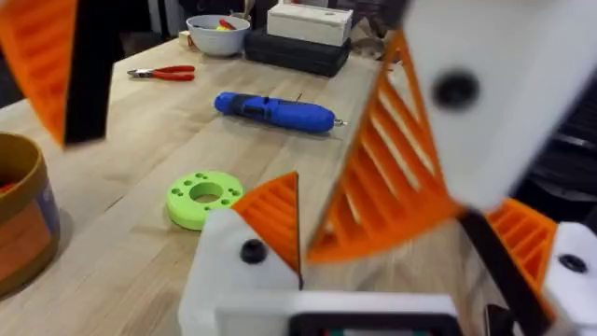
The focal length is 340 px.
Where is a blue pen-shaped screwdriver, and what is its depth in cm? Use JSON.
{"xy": [271, 111], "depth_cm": 55.7}
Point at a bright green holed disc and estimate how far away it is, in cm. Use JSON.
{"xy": [202, 198], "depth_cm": 41.2}
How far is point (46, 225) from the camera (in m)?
0.304
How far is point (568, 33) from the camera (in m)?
0.081
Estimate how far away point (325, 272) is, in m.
0.345
